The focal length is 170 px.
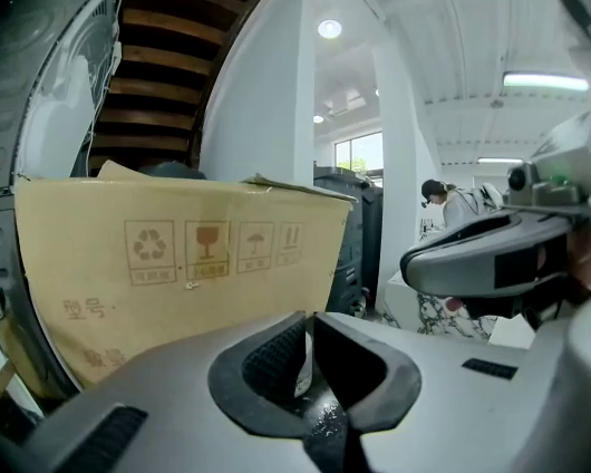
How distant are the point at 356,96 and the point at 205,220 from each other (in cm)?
569.3

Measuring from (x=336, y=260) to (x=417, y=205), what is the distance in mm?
947

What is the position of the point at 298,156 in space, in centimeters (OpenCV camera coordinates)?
(0.7, -27.5, 54.5)

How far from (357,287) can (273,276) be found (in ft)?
3.418

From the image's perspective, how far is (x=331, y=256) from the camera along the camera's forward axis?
1.165ft

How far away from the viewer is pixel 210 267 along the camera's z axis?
18.4 cm

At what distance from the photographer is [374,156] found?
16.929 feet

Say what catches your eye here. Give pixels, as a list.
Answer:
- bottle [306,366]

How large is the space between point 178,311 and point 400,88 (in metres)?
1.626

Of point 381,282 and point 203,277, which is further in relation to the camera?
point 381,282

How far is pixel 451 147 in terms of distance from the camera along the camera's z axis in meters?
2.831

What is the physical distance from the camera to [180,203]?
0.149 meters

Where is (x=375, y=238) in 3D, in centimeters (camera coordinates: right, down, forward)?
(66.5, 1.6, 131.2)

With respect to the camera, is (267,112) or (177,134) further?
(177,134)

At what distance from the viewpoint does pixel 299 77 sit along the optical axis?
1.626ft

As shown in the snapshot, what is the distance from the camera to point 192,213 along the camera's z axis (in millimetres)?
159

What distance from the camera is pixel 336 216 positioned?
0.323m

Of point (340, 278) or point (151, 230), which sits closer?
point (151, 230)
